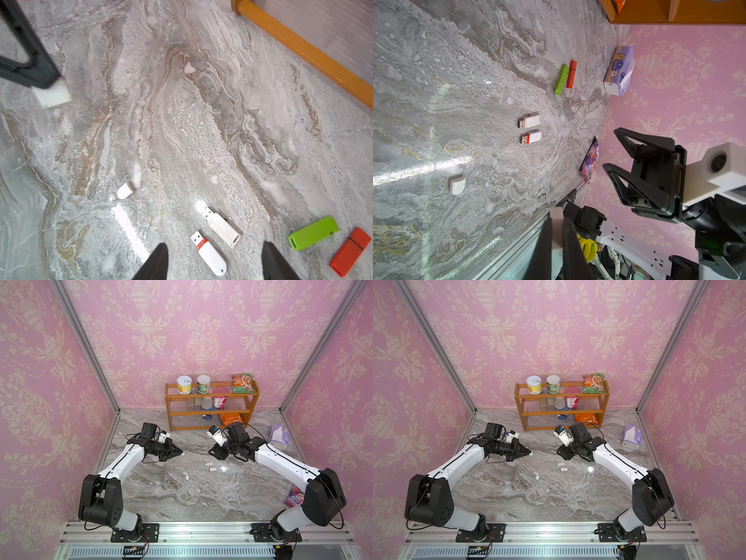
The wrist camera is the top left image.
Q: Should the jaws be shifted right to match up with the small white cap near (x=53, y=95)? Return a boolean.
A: False
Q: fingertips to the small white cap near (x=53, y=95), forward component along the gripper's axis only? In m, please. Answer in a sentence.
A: The axial distance from the jaws to the small white cap near (x=53, y=95) is 0.061 metres.
